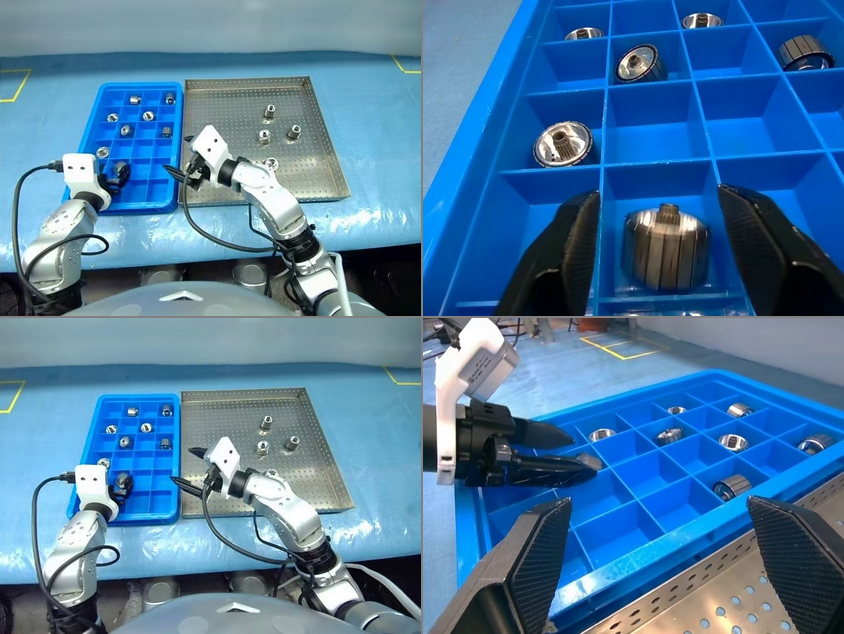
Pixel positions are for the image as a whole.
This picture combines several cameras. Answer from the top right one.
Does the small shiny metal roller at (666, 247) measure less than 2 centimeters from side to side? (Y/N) N
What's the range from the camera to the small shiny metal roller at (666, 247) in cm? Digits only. 10.5
